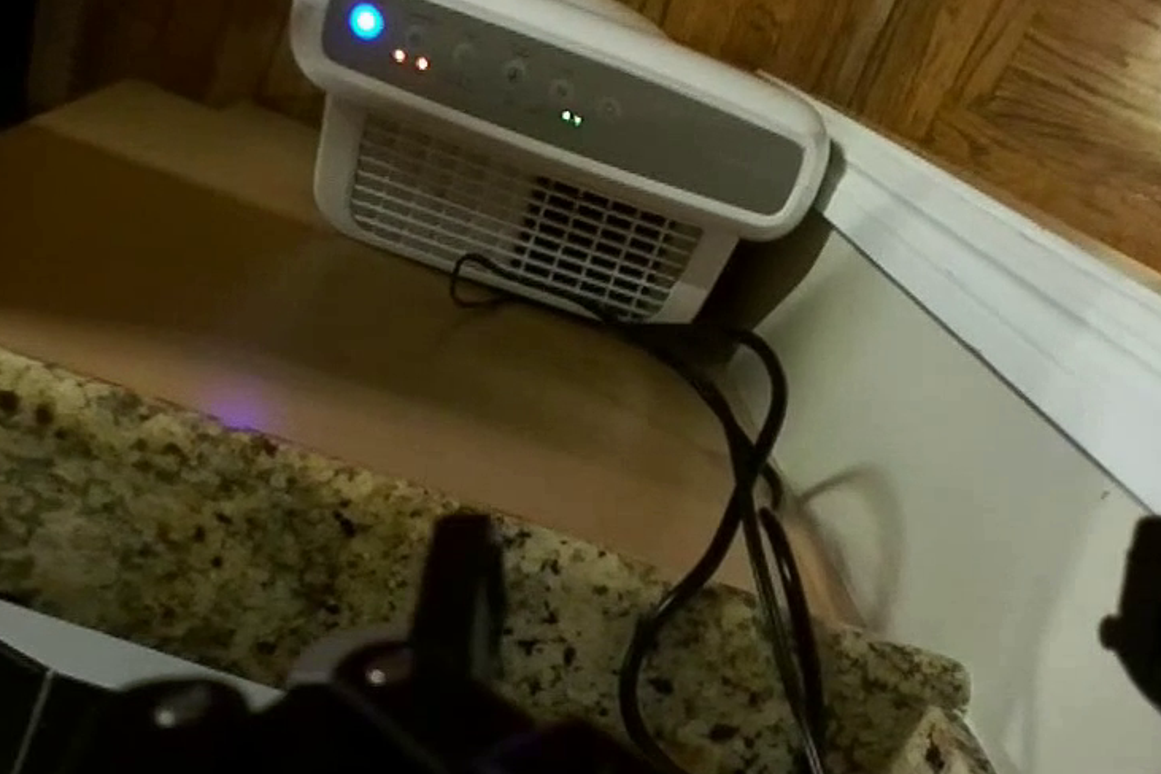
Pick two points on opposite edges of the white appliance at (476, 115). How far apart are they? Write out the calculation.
True size ≈ 41.4 cm
Endpoints: (294, 55), (795, 222)
Size in pixels = √((795 − 294)² + (222 − 55)²) = 528 px
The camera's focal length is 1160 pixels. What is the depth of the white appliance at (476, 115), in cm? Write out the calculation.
Distance = focal length × true size / size in pixels = 1160 × 41.4 / 528 = 91.0 cm
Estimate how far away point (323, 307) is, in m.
0.871
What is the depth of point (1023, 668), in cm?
53.3
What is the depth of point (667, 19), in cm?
140.2
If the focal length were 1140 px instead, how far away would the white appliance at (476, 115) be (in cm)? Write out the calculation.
Distance = focal length × true size / size in pixels = 1140 × 41.4 / 528 = 89.4 cm
